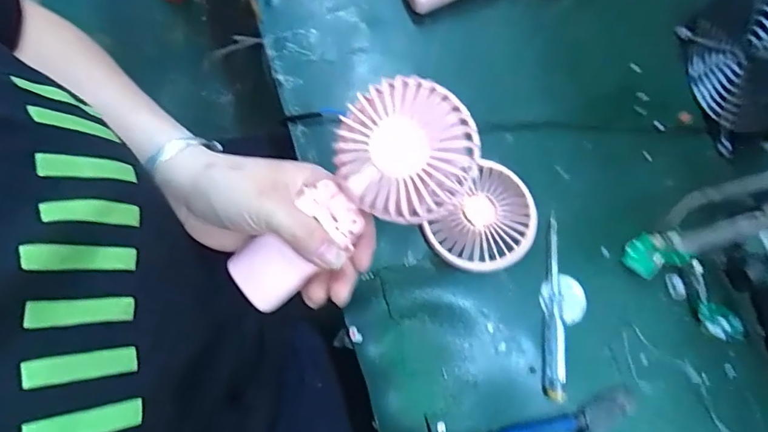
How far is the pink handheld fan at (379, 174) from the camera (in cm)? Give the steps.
Edge pixels: (448, 89), (263, 312)
True size across the view: about 18.3 cm
Apparent size = sqrt((448 - 263)^2 + (312 - 89)^2) = 290 px
Focal length: about 470 px
Depth = focal length * true size / apparent size = 470 * 18.3 / 290 = 29.7 cm
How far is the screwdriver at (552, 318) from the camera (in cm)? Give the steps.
Edge pixels: (553, 211), (552, 400)
True size across the view: about 14.4 cm
Apparent size = sqrt((553 - 552)^2 + (400 - 211)^2) = 189 px
Depth = focal length * true size / apparent size = 470 * 14.4 / 189 = 35.8 cm
